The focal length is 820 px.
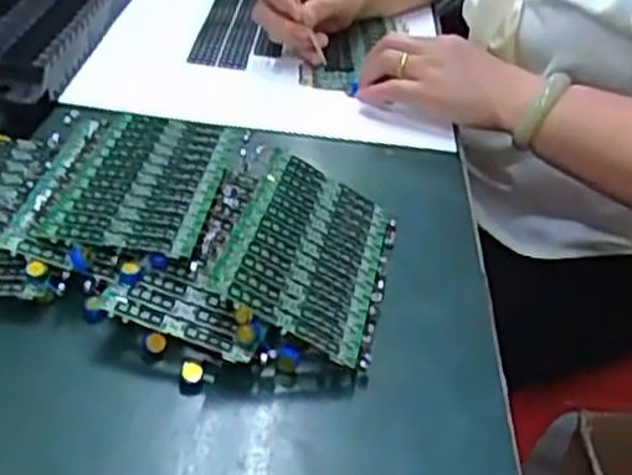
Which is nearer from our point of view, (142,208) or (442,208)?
(142,208)

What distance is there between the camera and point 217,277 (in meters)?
0.428

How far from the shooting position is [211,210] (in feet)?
1.614

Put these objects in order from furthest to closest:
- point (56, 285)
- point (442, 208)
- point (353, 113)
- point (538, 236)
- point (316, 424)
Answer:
point (538, 236)
point (353, 113)
point (442, 208)
point (56, 285)
point (316, 424)

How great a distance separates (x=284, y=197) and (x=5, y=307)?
17.1cm

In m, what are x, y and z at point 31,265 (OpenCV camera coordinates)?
(-0.156, 0.015, 0.454)

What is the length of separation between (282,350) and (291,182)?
5.18 inches

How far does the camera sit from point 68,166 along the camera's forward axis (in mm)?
527

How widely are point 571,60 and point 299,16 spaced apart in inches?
9.24

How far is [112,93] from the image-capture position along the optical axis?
3.093ft

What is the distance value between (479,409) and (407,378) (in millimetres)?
41

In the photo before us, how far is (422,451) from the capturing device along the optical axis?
40.9 cm

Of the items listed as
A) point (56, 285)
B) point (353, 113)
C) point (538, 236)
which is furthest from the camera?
point (538, 236)

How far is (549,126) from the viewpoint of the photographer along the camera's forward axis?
2.036 feet

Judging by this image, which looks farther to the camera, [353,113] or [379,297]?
[353,113]

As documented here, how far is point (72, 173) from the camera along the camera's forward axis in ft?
1.698

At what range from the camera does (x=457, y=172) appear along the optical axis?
0.632 meters

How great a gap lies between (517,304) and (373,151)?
27.7 centimetres

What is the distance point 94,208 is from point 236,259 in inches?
3.95

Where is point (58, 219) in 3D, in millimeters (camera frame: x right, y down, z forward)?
(-147, -10, 471)

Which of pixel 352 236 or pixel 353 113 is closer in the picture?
pixel 352 236

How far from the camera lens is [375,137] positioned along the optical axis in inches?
27.73

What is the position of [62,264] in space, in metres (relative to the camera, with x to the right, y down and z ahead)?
(-0.139, 0.015, 0.454)
